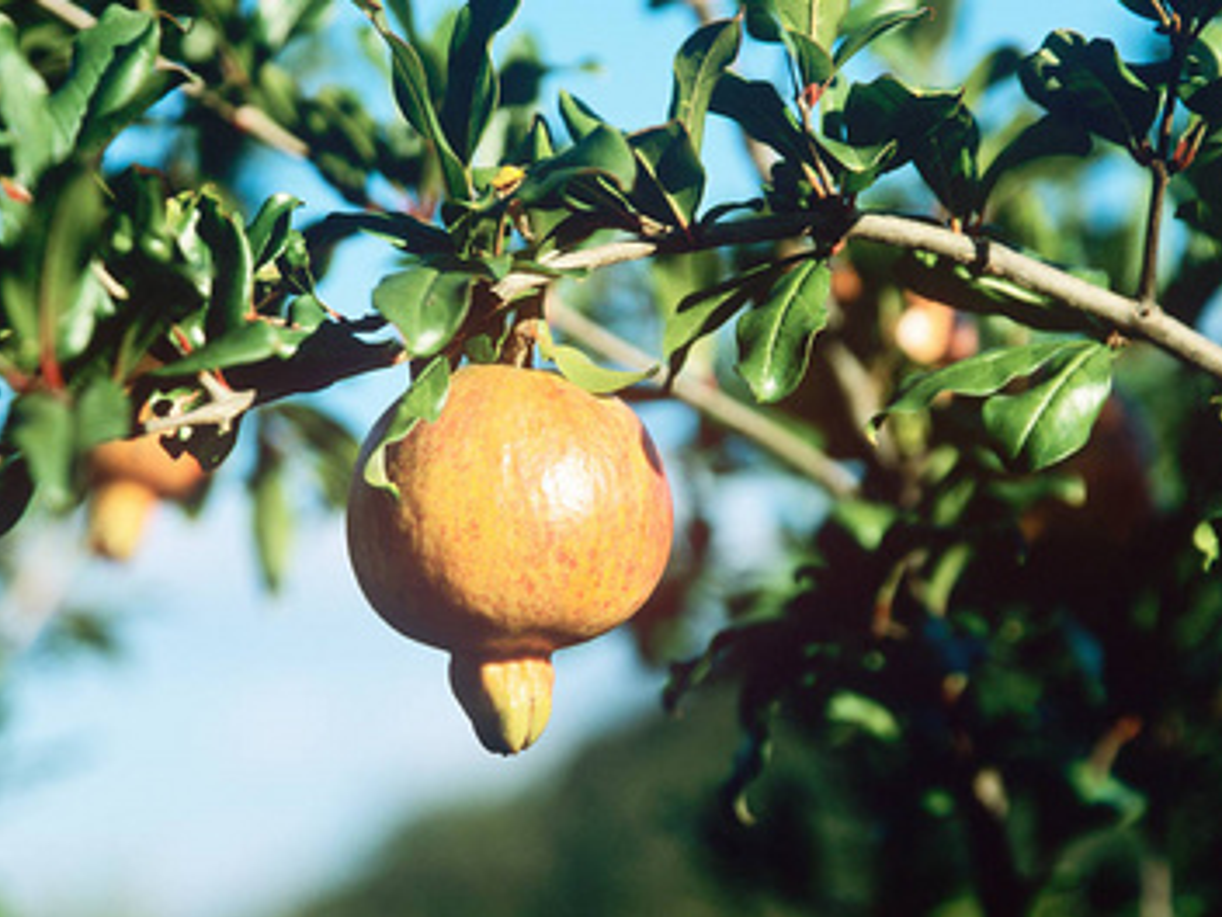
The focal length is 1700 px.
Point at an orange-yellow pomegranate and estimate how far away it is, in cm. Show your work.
Position in the image: (512, 536)
Endpoints: (477, 734), (557, 376)
Span in pixels = sqrt((557 - 477)^2 + (734 - 376)^2) = 367 px
Actual span: about 9.1 cm
Distance = focal length * actual span / span in pixels = 1700 * 9.1 / 367 = 42.2 cm
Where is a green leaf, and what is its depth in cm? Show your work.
Position in the image: (980, 376)
Endpoints: (873, 418), (1098, 345)
Span in pixels = sqrt((1098 - 873)^2 + (418 - 345)^2) = 237 px
Actual span: about 6.4 cm
Distance = focal length * actual span / span in pixels = 1700 * 6.4 / 237 = 45.9 cm
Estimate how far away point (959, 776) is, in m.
0.637
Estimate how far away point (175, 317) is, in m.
0.396
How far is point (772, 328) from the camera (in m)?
0.443
